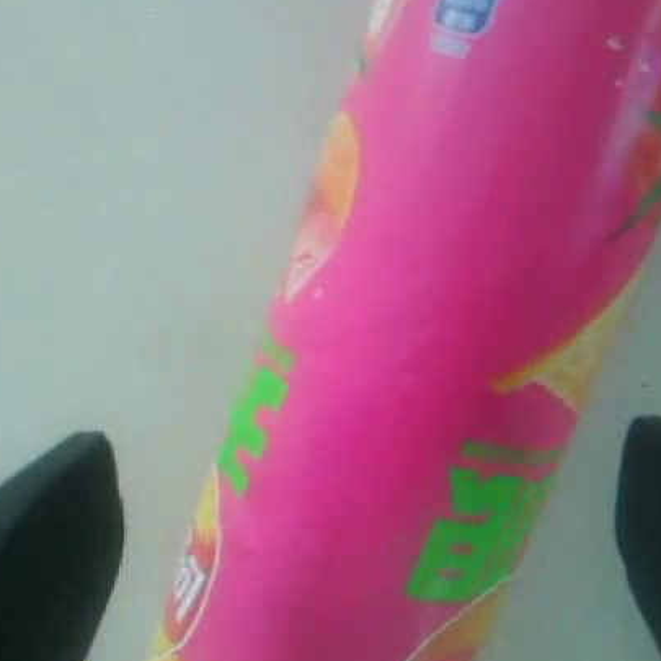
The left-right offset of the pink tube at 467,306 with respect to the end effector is 0.013 metres right.
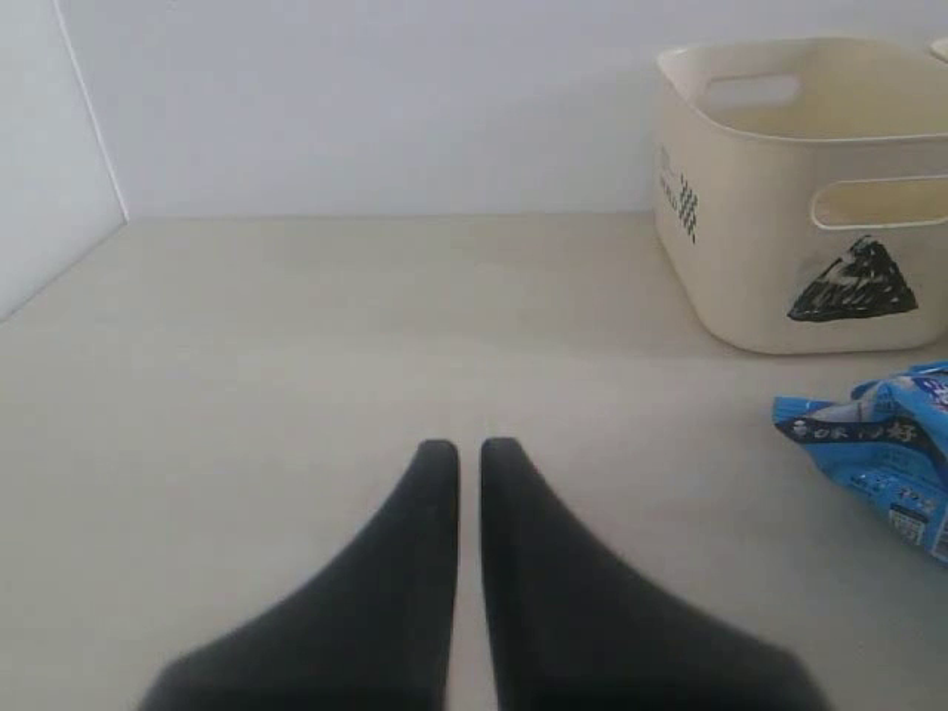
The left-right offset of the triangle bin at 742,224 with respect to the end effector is 0.150 metres right.
